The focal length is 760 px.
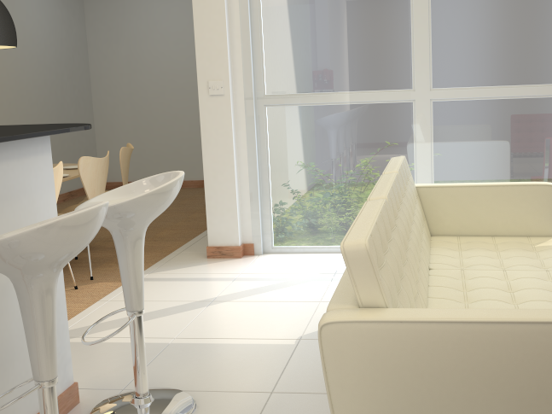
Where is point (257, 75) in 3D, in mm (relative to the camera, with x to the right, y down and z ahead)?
(-144, -1029, 5933)

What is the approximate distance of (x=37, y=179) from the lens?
312 centimetres

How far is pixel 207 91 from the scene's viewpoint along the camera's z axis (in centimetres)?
589

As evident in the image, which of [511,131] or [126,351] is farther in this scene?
[511,131]

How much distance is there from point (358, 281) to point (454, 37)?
3.98 m

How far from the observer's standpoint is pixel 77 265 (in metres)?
6.13

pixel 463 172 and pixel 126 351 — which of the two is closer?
pixel 126 351

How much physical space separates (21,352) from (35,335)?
64 centimetres

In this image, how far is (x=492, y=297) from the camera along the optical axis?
3093 mm

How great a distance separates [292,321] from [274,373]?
2.58 ft

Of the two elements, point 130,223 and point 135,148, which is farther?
point 135,148

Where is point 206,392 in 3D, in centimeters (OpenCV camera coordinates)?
(-31, 83, 344)

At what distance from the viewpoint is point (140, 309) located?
3.17m

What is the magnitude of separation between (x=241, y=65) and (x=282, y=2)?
576mm

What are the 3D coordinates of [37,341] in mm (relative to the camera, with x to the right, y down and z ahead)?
(-738, 420, 2421)

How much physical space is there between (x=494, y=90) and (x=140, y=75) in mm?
5998

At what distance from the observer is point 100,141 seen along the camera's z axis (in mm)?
10660

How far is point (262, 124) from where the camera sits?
599cm

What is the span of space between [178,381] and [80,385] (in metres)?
0.46

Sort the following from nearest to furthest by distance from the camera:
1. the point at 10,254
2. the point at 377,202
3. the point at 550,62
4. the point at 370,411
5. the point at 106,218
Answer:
the point at 370,411, the point at 10,254, the point at 377,202, the point at 106,218, the point at 550,62

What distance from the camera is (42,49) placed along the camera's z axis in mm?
9313

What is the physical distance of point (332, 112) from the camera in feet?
19.2

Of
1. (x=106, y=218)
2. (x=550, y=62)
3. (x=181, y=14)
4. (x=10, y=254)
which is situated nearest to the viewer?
(x=10, y=254)
